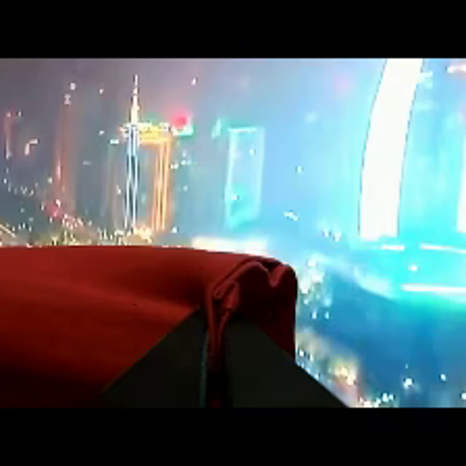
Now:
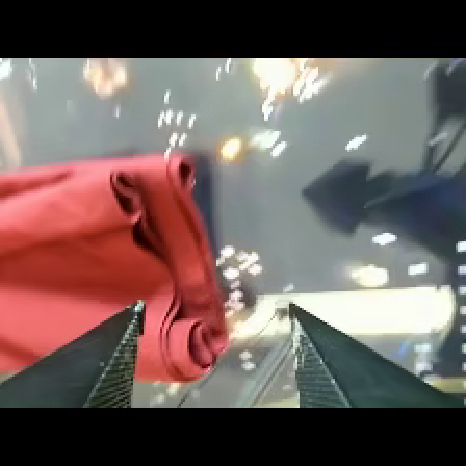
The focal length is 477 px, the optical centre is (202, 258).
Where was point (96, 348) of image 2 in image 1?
on the gripper
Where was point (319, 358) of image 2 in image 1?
on the gripper
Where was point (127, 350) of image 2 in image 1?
on the gripper
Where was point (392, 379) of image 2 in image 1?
on the gripper
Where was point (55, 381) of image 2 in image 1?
on the gripper
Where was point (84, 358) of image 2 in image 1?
on the gripper
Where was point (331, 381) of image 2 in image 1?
on the gripper
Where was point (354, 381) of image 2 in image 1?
on the gripper
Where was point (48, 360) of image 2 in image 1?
on the gripper
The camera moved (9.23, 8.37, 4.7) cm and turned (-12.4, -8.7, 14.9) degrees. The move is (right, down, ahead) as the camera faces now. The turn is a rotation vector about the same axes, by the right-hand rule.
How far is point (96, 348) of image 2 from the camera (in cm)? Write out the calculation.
In image 1: it moves with the camera, so can't triangulate
Depth: about 12.7 cm
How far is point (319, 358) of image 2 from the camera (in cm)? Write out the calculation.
In image 1: it moves with the camera, so can't triangulate
Depth: about 12.9 cm
